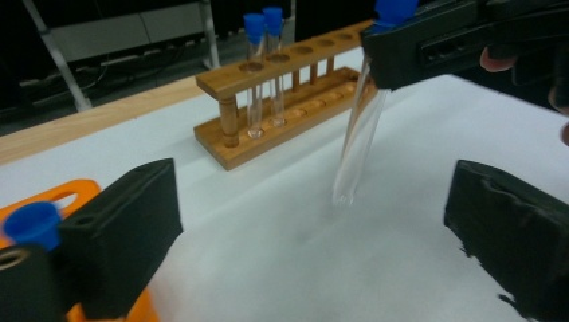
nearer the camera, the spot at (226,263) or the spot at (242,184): spot at (226,263)
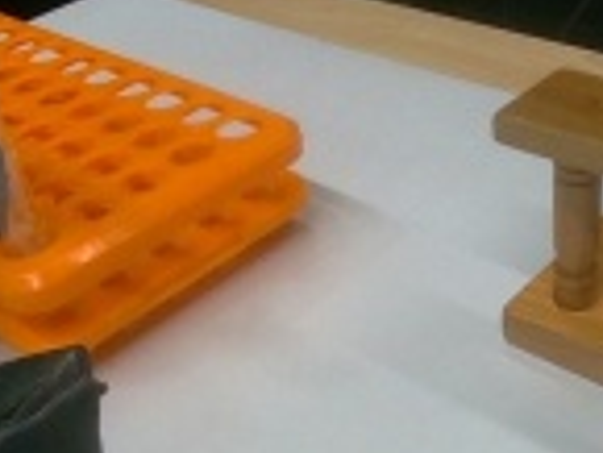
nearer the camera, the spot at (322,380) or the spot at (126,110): spot at (322,380)
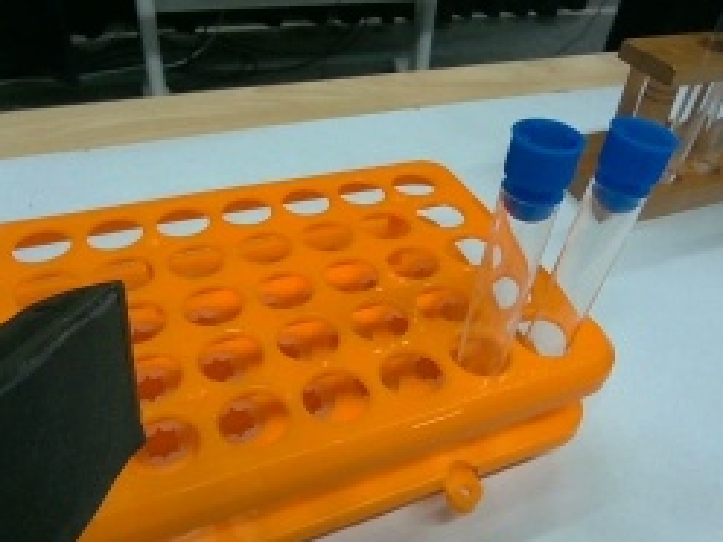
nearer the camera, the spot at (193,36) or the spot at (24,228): spot at (24,228)
